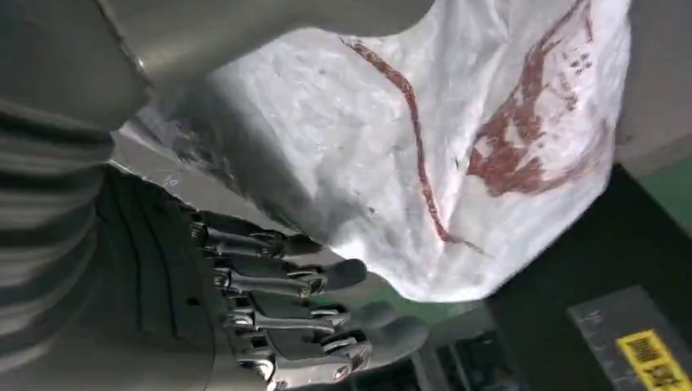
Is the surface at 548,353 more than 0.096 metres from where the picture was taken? yes
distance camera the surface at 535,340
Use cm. Looking through the camera, the surface at 535,340 is about 24.4 centimetres away.
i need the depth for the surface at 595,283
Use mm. Seen from the camera, the surface at 595,283 lies at a depth of 241 millimetres.
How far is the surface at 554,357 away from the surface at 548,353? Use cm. Straight-line distance, the surface at 554,357 to the surface at 548,353: 0.4 centimetres.
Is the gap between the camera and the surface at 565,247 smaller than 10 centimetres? no
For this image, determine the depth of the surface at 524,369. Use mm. In this image, the depth of the surface at 524,369 is roughly 240 millimetres.
